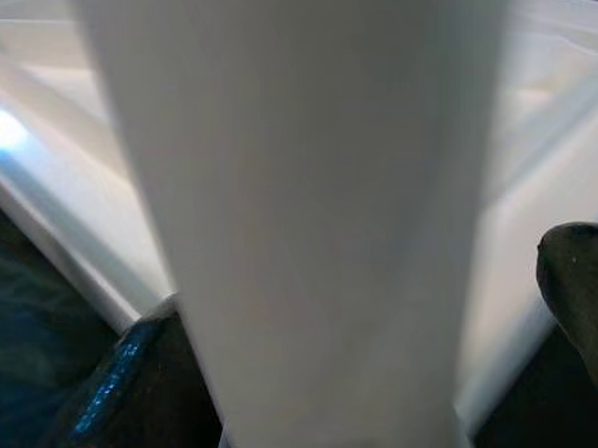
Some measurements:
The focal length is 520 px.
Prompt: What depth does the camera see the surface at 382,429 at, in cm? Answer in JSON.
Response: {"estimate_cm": 6.9}

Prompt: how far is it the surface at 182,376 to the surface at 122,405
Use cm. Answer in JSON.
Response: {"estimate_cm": 0.9}

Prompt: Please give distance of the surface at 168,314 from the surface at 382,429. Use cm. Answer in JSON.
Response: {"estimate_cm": 3.3}

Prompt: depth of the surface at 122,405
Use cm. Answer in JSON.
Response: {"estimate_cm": 6.5}

